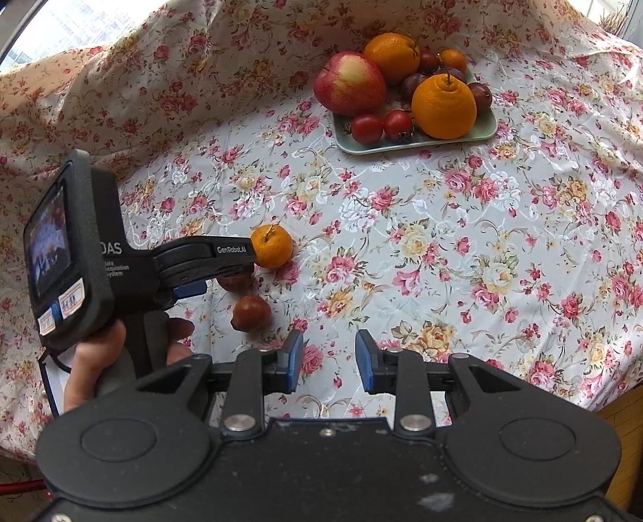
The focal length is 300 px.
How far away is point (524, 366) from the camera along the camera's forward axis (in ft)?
0.728

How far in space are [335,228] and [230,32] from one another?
27.1 cm

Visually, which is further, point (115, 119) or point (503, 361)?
point (115, 119)

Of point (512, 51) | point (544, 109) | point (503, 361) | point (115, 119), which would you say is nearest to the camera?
point (503, 361)

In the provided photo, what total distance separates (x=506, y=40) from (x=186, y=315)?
56.8 cm

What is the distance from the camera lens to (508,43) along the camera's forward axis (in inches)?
11.36

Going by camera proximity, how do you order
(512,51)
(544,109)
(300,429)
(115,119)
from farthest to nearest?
(115,119) > (512,51) > (544,109) > (300,429)

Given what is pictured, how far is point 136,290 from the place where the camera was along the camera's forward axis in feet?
0.407

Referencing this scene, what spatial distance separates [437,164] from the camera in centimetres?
28.7

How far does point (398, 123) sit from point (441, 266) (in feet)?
0.497

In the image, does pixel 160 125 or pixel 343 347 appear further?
pixel 160 125

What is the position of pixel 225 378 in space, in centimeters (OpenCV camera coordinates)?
(-3.3, 3.6, 8.5)

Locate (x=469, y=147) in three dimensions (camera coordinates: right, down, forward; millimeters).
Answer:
(149, -124, 280)

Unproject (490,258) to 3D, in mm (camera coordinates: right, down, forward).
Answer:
(150, -5, 254)

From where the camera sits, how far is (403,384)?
0.240 ft

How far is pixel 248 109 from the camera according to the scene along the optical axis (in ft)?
1.198

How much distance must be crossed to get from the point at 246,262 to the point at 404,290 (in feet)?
0.468

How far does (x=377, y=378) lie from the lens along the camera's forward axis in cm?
9.1

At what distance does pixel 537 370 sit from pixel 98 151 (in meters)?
0.645

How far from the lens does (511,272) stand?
0.246m

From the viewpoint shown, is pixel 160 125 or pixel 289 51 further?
pixel 160 125

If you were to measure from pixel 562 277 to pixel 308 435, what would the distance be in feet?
0.959

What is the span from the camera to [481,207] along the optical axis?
26.6 cm
